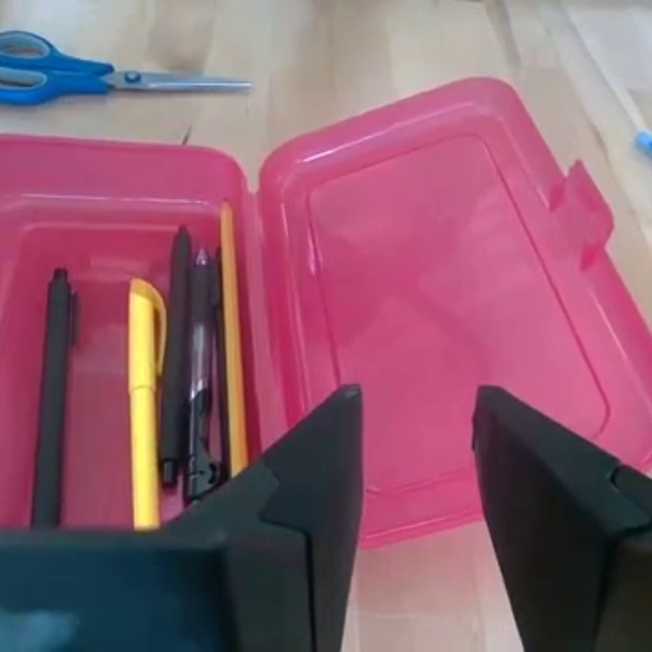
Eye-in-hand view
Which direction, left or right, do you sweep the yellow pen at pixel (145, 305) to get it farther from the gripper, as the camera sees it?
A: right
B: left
B
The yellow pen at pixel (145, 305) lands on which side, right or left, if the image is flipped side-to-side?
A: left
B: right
B
